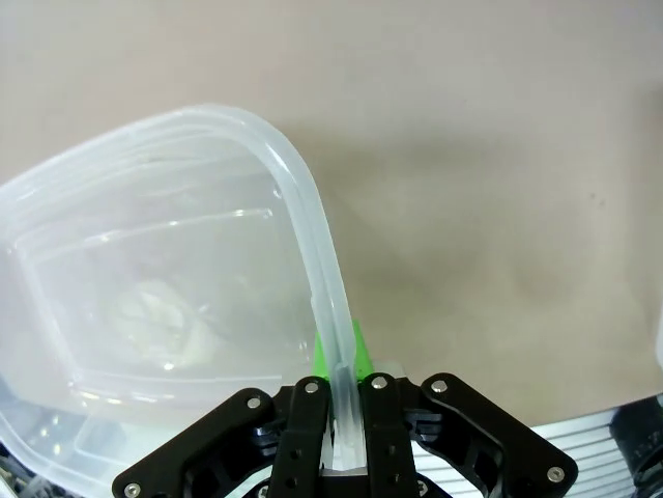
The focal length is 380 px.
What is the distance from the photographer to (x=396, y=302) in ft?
0.675

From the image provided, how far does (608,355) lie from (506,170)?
0.469ft

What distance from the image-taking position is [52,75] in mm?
199

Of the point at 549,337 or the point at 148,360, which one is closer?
the point at 549,337

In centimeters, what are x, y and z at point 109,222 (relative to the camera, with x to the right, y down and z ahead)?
(-13.9, -2.1, 20.6)

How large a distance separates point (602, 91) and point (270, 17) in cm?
18.0

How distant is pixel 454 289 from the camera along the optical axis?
0.197m

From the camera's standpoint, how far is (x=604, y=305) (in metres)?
0.183

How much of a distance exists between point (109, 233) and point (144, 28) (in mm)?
131

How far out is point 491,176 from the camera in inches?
6.91

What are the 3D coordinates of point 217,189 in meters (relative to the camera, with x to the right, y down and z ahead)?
(-0.060, -0.035, 0.187)

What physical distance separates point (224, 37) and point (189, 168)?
0.075 metres

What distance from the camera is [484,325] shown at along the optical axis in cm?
20.1

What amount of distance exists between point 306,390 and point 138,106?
193 mm

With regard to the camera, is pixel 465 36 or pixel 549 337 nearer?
pixel 465 36

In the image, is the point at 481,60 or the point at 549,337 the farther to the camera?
the point at 549,337

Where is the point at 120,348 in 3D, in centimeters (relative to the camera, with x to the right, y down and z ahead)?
(-15.5, 6.7, 24.1)

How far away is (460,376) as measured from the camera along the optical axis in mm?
214

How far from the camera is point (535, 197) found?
0.174 meters

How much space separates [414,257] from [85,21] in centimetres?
27.0

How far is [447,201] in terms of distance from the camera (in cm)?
18.4
